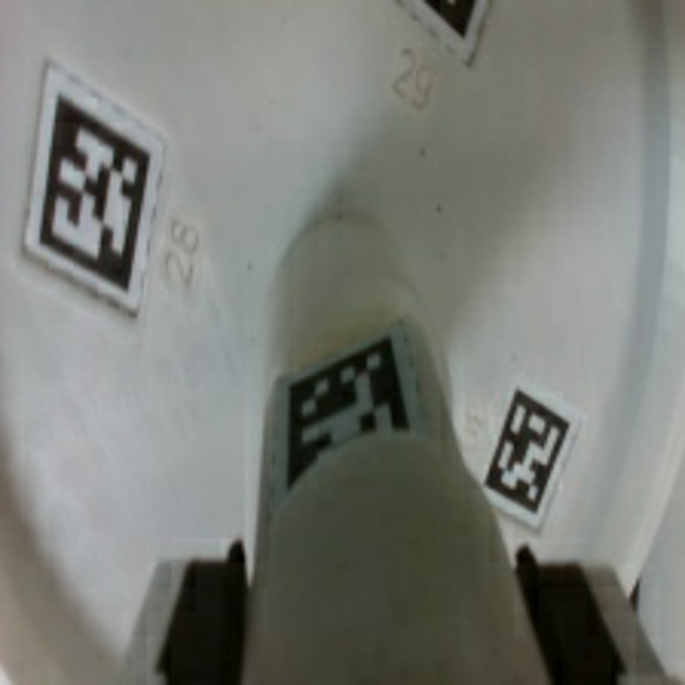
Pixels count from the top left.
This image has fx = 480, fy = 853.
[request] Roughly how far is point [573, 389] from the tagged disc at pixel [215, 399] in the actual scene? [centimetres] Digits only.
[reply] 10.5
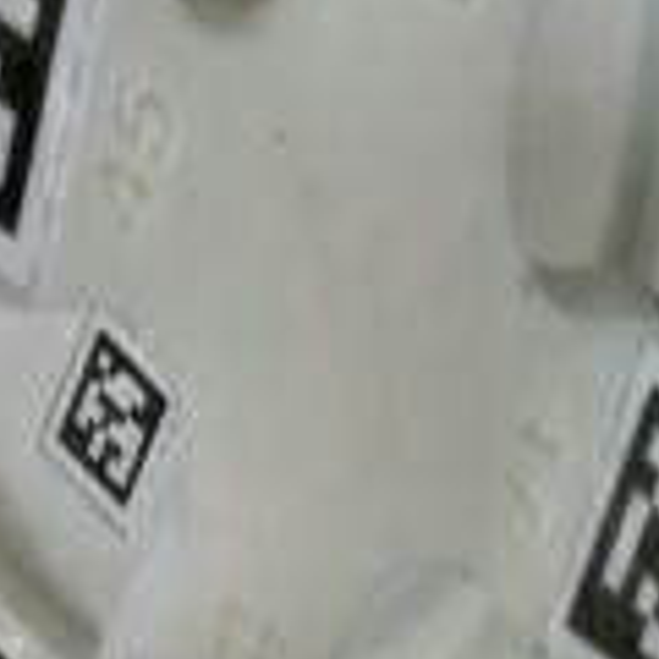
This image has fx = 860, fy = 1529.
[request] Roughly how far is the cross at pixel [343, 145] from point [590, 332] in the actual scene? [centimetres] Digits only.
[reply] 3.1
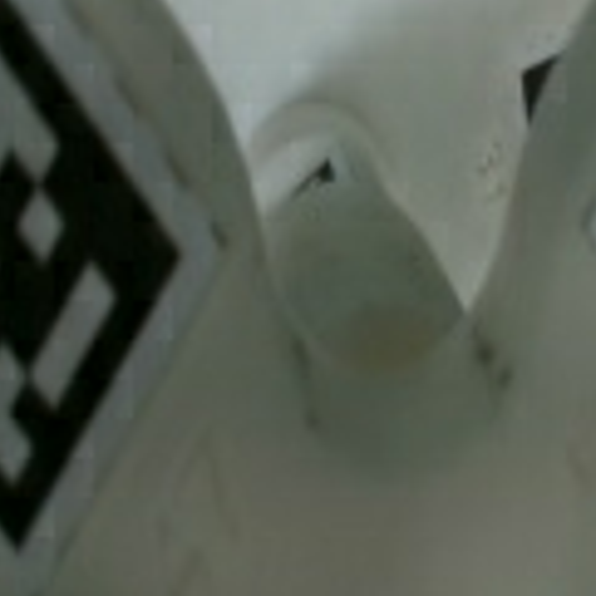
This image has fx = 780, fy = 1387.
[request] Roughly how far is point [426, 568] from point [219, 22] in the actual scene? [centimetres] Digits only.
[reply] 11.9
